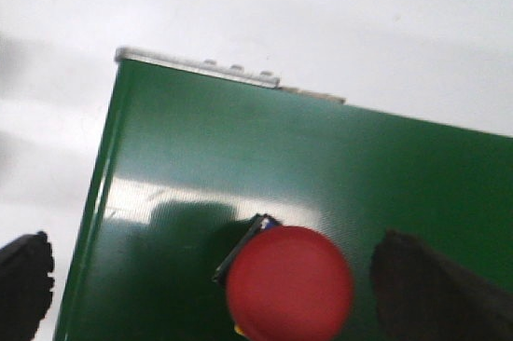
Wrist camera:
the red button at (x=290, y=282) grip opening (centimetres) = 3.8
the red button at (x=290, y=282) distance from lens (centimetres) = 14.4
